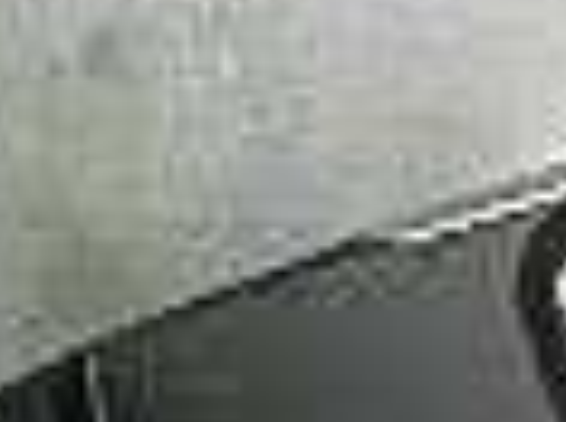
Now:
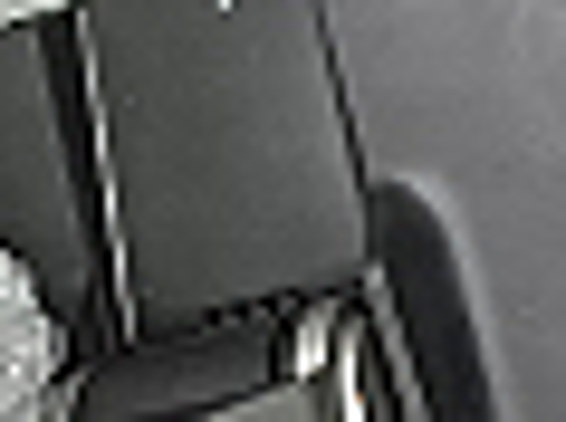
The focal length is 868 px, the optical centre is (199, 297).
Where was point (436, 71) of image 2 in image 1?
out of view
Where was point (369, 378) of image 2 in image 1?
out of view
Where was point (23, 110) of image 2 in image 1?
out of view
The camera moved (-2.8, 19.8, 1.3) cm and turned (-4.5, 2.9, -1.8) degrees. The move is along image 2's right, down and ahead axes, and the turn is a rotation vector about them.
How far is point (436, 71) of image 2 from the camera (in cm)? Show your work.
Match in image 1: out of view, so can't triangulate
Estimated depth ≈ 42.9 cm
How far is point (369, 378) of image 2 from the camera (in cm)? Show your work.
Match in image 1: out of view, so can't triangulate
Estimated depth ≈ 39.5 cm
